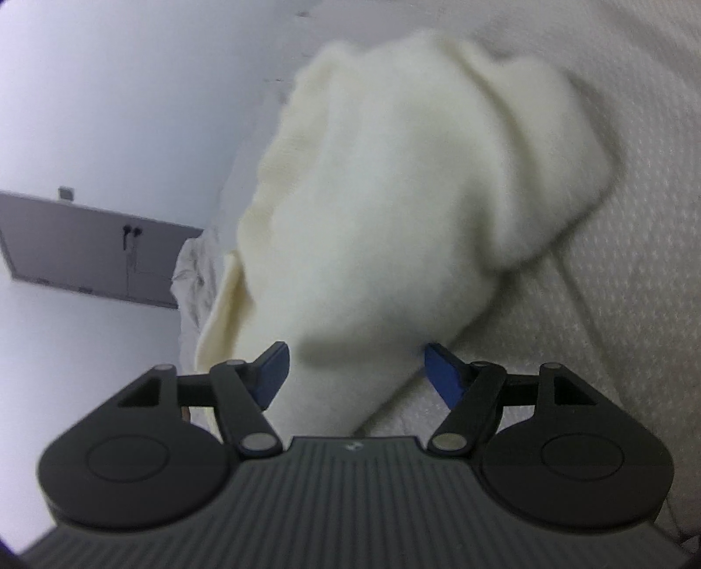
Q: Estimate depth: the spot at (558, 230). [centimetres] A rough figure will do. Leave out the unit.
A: 12
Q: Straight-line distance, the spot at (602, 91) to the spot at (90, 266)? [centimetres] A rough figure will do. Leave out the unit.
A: 235
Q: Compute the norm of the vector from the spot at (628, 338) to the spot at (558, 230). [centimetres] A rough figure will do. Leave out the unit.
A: 5
